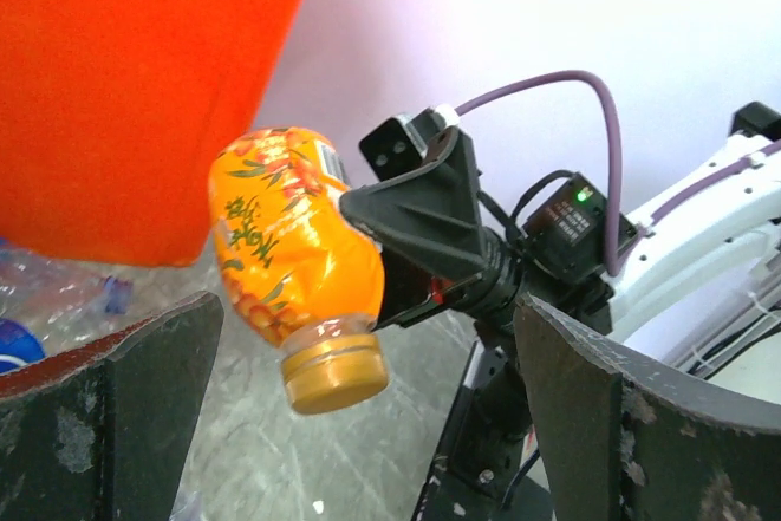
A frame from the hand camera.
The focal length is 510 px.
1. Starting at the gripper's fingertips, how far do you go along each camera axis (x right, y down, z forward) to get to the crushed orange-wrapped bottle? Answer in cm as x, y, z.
(-2.6, -0.7, 4.8)
